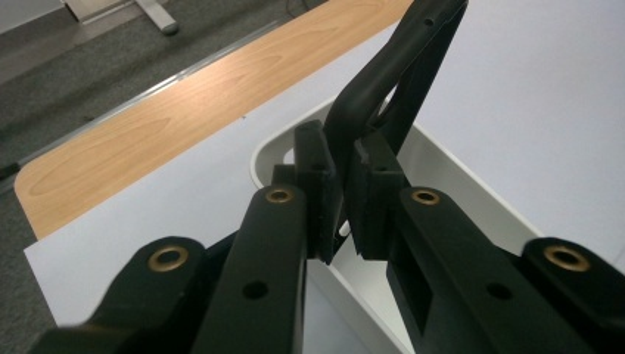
(1) How far does pixel (187, 58) sit from pixel (193, 171) in inches?
Solution: The straight-line distance between pixel (193, 171) and pixel (187, 58) is 46.6 inches.
(2) Compare the depth of pixel (585, 108) and pixel (108, 19); which is closer to the camera?
Solution: In this photo, of pixel (585, 108) and pixel (108, 19), the one closer to the camera is pixel (585, 108).
(3) Is it more than 6 inches from the camera to pixel (269, 83)? (yes/no)
Solution: Yes.
(4) Seen from the camera, which is farther off, pixel (193, 171) or pixel (490, 208)?
Solution: Given pixel (193, 171) and pixel (490, 208), the farther one from the lens is pixel (193, 171).
(5) Estimate the camera's range to pixel (273, 99). (in inches)
Solution: Measured from the camera, pixel (273, 99) is 12.4 inches away.
(6) Straight-line distance, pixel (585, 108) to pixel (273, 99) in inches?
Solution: A straight line from pixel (585, 108) to pixel (273, 99) would be 12.3 inches long.
